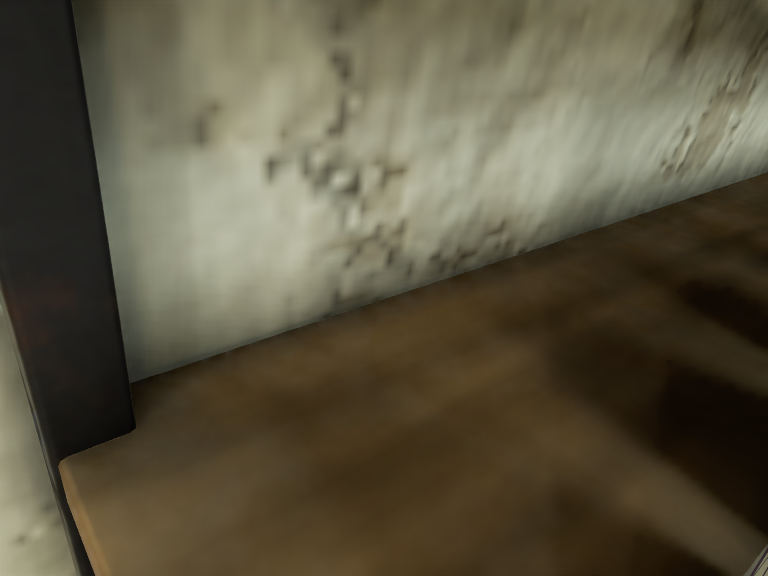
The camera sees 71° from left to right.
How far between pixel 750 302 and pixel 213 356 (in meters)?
0.326

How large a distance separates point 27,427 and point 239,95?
0.144 m

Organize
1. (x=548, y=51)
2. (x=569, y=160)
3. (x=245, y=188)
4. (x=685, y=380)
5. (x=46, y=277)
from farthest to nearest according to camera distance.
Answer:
1. (x=569, y=160)
2. (x=548, y=51)
3. (x=685, y=380)
4. (x=245, y=188)
5. (x=46, y=277)

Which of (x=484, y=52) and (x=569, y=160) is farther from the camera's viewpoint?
(x=569, y=160)

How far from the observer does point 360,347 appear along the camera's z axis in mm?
250

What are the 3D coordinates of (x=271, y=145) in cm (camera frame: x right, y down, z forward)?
(-4.4, -5.5, 20.8)

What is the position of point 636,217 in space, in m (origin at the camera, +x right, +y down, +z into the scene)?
(0.215, -0.060, 0.457)

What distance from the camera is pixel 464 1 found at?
237mm

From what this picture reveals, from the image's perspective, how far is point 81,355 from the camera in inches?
6.49

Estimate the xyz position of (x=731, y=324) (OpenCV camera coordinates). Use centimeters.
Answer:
(20.3, 2.1, 31.2)

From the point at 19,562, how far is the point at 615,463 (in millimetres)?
244

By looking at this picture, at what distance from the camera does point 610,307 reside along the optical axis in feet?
1.025

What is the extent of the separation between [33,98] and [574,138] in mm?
307

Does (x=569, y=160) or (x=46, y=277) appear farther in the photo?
(x=569, y=160)

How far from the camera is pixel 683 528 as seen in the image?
0.182 m

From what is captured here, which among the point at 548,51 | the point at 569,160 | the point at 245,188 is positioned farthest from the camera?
the point at 569,160

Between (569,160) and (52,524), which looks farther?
(569,160)

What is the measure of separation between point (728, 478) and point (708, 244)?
27.1 cm

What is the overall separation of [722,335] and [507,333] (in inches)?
5.06

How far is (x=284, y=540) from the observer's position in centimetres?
16.1

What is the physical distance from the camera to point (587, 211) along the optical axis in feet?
1.335

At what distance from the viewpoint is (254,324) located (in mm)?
244

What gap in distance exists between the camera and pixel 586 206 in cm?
40.2
